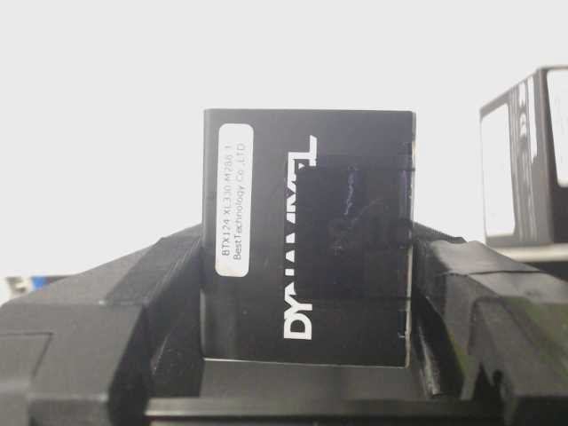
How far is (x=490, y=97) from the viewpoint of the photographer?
0.773 ft

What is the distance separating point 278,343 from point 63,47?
169 mm

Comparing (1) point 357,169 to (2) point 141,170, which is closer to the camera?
(1) point 357,169

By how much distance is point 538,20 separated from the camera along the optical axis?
9.44 inches

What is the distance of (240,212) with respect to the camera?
13.5 cm

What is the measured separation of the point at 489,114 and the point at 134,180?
0.469 feet

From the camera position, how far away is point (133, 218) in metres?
0.234

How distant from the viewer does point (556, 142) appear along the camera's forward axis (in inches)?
7.26

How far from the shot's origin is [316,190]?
0.133 metres

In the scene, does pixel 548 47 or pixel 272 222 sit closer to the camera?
pixel 272 222

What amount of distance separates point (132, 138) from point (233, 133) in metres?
0.111

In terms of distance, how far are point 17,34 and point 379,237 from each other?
0.193m

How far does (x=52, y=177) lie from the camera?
0.239 meters

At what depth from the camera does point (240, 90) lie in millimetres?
236

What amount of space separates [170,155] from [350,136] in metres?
0.119

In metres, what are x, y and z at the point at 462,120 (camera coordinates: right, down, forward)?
(0.074, -0.041, 0.235)

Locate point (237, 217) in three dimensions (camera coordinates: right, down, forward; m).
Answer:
(-0.010, -0.001, 0.135)

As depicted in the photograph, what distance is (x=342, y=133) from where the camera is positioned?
0.432 feet

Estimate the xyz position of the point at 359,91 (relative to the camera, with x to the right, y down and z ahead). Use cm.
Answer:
(3.3, -5.3, 23.6)

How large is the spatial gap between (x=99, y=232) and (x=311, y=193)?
133mm

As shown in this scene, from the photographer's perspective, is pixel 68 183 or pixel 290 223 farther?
pixel 68 183
